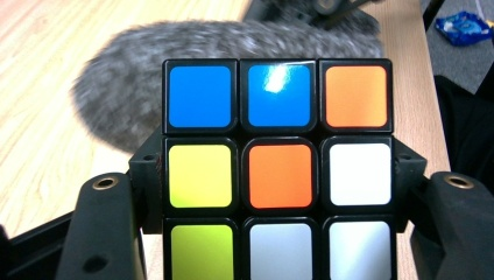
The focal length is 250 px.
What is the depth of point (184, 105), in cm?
7.0
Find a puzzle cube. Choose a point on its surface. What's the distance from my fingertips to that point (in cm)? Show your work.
Where the fingertips would meet: pixel (270, 154), depth: about 11.2 cm
Puzzle cube: pixel (277, 169), depth: about 7.0 cm
Forward = object depth - fingertip depth = 7.0 - 11.2 = -4.2 cm
Right of the fingertips: about -0.2 cm
Down from the fingertips: about 0.2 cm
Distance = sqrt(forward^2 + right^2 + down^2) = sqrt((-4.2)^2 + (-0.2)^2 + 0.2^2) = 4.2 cm
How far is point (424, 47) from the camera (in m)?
0.222
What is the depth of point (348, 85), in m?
0.070
